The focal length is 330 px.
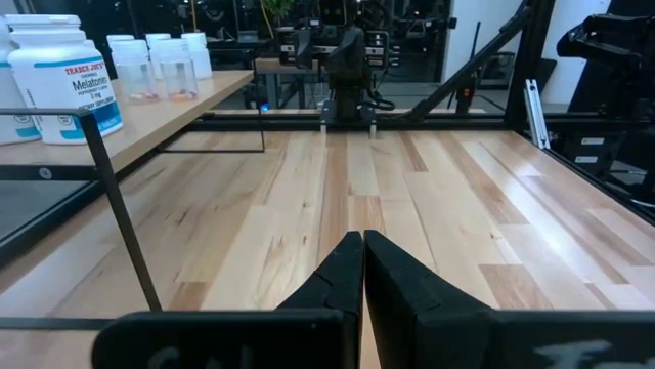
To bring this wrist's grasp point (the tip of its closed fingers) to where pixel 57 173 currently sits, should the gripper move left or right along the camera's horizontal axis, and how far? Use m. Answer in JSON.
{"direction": "left", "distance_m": 0.185}

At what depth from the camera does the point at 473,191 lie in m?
0.483

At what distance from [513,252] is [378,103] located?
19.04 inches

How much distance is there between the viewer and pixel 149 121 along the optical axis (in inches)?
11.72

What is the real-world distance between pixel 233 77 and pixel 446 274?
41.5 centimetres

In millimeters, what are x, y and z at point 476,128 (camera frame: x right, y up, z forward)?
(325, 133, 737)

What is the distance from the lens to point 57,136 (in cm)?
24.0

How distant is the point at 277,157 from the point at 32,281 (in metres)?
0.375

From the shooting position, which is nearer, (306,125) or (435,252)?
(435,252)

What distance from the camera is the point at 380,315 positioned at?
0.083m

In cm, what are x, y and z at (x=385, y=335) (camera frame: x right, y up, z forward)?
(1.3, -3.5, 7.8)

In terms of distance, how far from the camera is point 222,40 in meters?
3.321

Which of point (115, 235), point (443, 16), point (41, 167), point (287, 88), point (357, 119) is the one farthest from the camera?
point (287, 88)

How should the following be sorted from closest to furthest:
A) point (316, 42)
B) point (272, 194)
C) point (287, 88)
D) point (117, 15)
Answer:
point (272, 194), point (316, 42), point (287, 88), point (117, 15)

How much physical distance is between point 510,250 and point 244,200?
34.0 cm

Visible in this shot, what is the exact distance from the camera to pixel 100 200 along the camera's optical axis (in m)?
0.473

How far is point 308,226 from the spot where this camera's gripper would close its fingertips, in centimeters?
30.4

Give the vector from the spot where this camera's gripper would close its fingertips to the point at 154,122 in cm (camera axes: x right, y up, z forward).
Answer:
(-16.8, 7.8, 18.5)

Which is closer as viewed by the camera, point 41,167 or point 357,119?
point 41,167

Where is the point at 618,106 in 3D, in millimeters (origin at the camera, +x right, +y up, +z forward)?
(629, 179, 716)

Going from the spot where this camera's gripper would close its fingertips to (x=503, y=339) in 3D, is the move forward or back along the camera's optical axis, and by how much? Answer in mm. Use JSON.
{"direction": "back", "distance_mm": 74}

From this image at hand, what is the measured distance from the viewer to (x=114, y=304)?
0.300 metres

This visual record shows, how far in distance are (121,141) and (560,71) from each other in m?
4.094

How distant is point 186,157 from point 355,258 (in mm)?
609

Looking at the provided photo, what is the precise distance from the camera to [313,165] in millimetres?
576

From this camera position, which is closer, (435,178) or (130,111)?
(130,111)

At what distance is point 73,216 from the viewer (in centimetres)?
43.4
